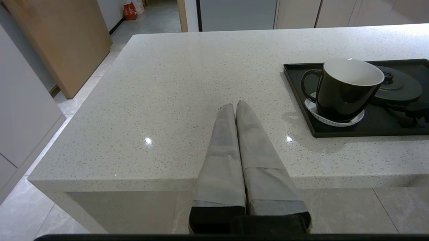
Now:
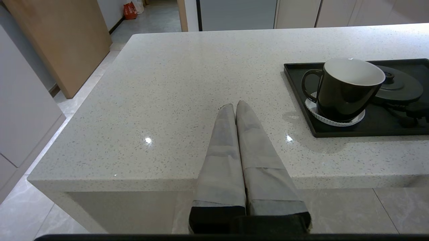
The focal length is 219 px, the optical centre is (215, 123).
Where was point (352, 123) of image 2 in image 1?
[351, 123]
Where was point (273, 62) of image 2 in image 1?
[273, 63]
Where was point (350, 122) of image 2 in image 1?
[350, 122]
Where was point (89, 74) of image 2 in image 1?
[90, 74]
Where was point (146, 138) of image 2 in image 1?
[147, 138]
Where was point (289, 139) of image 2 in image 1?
[288, 139]
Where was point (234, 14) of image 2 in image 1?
[234, 14]
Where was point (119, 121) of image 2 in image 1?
[119, 121]
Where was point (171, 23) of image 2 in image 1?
[171, 24]
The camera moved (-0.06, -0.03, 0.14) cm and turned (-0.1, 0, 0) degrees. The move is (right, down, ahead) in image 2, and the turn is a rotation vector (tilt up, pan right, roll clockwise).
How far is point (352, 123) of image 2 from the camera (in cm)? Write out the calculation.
Match in image 1: (351, 123)
Lens distortion: small
Corrected for the turn = (351, 123) rotated by (0.1, 0, 0) degrees = (351, 123)
Shift in x = 351 - 352 = -1 px, too small to triangulate
Depth by eye ~ 38.9 cm
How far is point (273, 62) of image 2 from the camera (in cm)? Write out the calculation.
Match in image 1: (273, 63)
Lens distortion: small
Corrected for the turn = (273, 63) rotated by (0.1, 0, 0) degrees = (273, 63)
Shift in y = 63 - 62 = 1 px, too small to triangulate
Depth by eye ~ 59.5 cm
